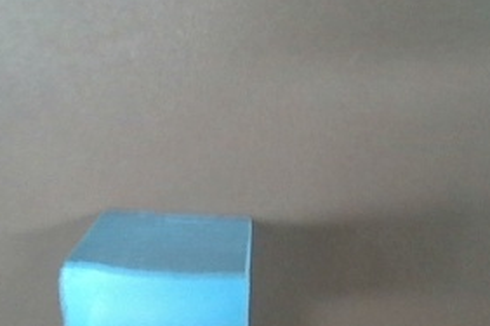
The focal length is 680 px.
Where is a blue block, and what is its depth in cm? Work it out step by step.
Pixel: (157, 321)
Opposite edges: (63, 315), (249, 323)
Span in pixels = sqrt((249 - 63)**2 + (323 - 315)**2) = 186 px
Physical span ~ 6.0 cm
Depth = focal length * physical span / span in pixels = 680 * 6.0 / 186 = 21.9 cm
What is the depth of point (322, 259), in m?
0.270
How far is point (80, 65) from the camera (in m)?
0.247
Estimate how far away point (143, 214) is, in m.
0.265
